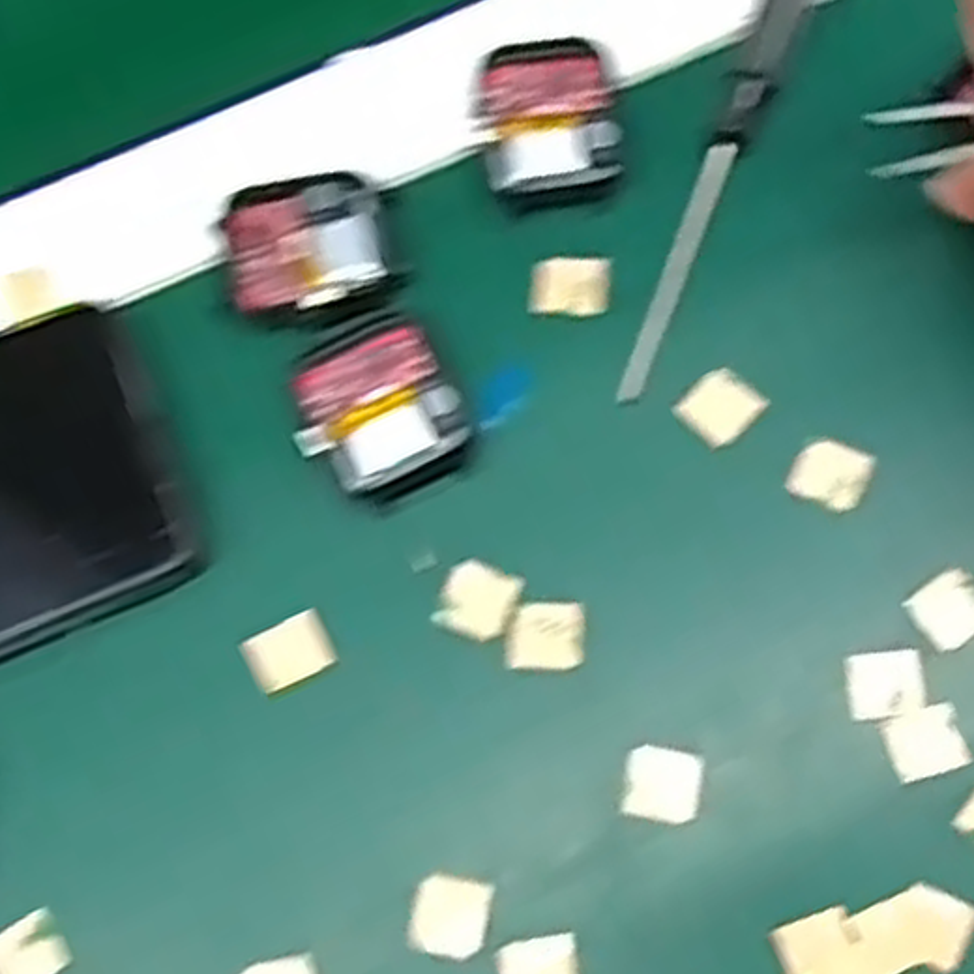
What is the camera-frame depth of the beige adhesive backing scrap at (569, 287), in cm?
34.3
